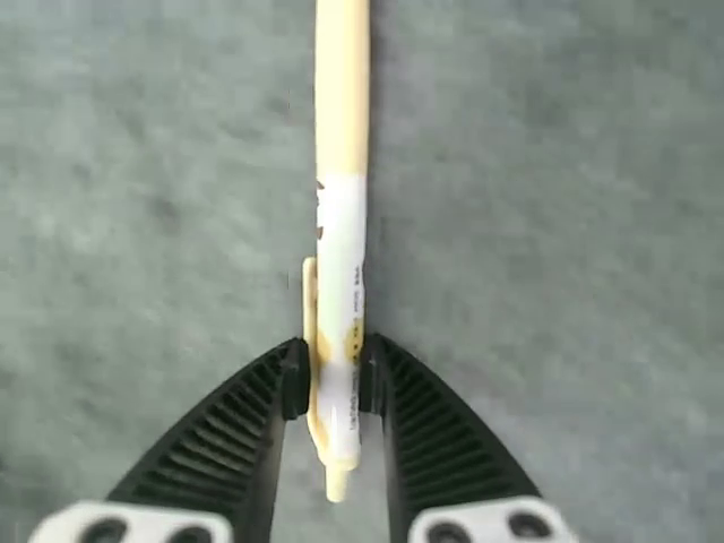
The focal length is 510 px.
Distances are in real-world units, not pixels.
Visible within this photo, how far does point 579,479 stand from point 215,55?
135mm

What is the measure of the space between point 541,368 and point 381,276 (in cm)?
4.5

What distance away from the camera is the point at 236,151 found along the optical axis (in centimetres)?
12.1

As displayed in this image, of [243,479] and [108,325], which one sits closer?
[243,479]

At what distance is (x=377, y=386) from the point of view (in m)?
0.112

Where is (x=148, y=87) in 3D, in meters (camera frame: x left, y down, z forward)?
(0.052, -0.043, 0.120)

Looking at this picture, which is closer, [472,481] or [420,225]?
[472,481]

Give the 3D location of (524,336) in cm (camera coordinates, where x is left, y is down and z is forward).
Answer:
(-3.6, 1.5, 12.3)

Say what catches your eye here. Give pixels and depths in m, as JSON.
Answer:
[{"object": "cream pen", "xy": [339, 204], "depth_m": 0.114}]

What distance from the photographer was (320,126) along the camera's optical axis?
0.372 feet

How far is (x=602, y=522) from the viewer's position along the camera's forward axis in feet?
0.428

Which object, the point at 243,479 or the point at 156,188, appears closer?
the point at 243,479

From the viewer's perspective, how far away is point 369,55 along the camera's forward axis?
11.4 cm

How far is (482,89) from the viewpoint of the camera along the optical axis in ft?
0.373

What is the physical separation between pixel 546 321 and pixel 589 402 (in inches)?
0.90

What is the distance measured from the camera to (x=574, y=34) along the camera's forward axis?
0.110 metres

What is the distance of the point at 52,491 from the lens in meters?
0.142

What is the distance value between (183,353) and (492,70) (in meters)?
0.101
